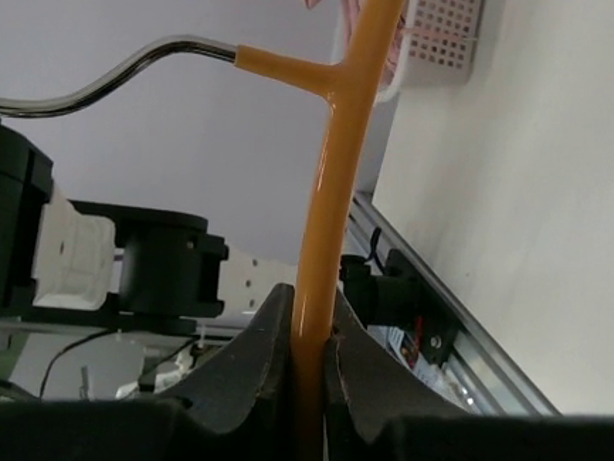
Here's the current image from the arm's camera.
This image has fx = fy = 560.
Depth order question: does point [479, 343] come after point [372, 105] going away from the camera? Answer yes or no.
yes
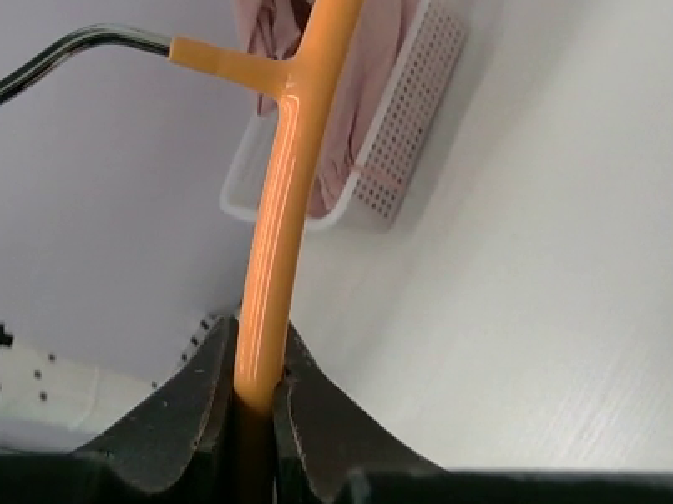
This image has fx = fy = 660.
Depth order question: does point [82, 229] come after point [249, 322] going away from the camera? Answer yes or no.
yes
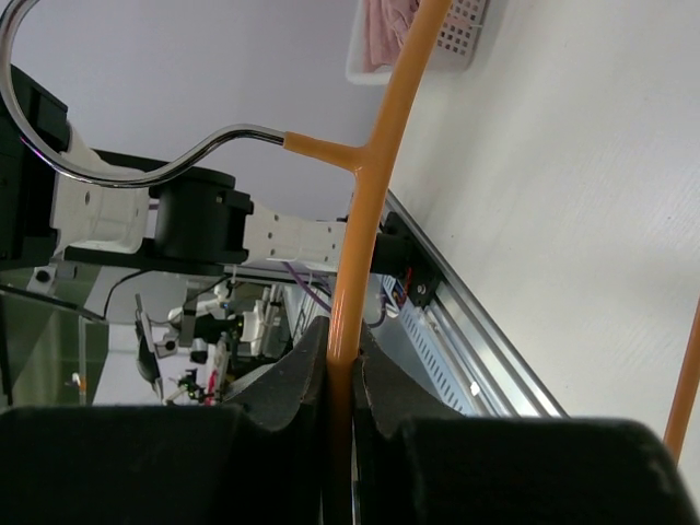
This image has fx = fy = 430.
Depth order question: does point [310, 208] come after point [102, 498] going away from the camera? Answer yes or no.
yes
